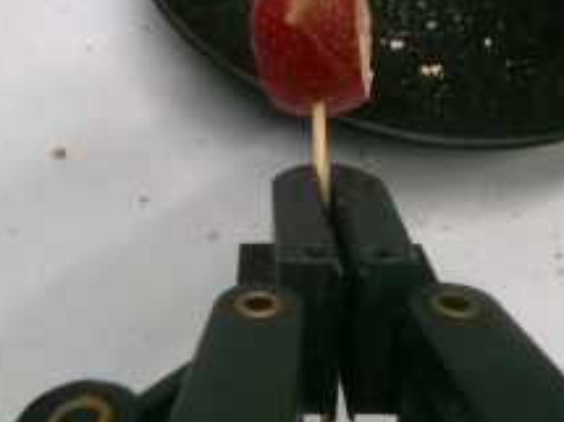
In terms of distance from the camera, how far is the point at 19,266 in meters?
0.15

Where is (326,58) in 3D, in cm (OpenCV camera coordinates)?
(0.7, -2.4, 8.9)

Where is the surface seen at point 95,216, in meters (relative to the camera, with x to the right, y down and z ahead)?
(-0.054, 0.001, 0.164)

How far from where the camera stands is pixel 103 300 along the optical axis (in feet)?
0.50

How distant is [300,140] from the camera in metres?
0.19

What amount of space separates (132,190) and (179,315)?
4.3cm

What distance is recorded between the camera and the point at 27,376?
139 millimetres

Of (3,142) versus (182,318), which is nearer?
(182,318)

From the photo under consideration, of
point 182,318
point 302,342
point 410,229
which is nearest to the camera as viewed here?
point 302,342

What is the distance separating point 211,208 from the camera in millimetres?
170

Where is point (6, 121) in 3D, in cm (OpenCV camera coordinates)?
(-8.9, -2.9, 17.9)

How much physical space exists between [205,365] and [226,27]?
149 millimetres

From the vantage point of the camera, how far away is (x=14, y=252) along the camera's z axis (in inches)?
6.14

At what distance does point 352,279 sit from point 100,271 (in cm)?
9.8

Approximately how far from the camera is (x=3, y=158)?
6.77 inches

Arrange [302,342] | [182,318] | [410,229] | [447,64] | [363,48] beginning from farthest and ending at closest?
[447,64], [410,229], [182,318], [363,48], [302,342]

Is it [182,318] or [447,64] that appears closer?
[182,318]

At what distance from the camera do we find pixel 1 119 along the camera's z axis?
180 mm

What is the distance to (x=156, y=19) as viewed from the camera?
8.38 inches

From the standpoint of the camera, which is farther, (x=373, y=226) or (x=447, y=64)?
(x=447, y=64)

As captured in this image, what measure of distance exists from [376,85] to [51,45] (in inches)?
4.59

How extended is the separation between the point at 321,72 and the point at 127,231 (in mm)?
92
